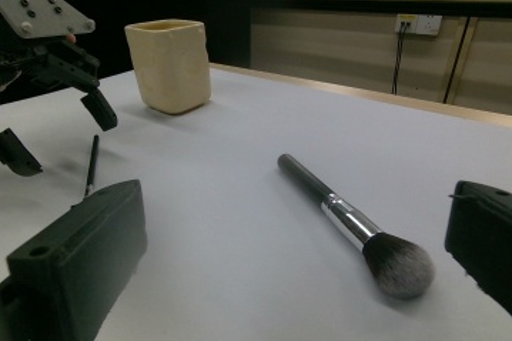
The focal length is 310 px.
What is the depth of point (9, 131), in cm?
23.8
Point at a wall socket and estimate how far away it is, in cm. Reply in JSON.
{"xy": [425, 23], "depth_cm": 124.4}
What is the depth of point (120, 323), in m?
0.170
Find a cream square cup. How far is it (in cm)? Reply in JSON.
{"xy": [167, 42], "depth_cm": 36.6}
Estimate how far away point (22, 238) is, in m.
0.228
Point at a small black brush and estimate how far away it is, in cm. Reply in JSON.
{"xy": [400, 263], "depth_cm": 16.9}
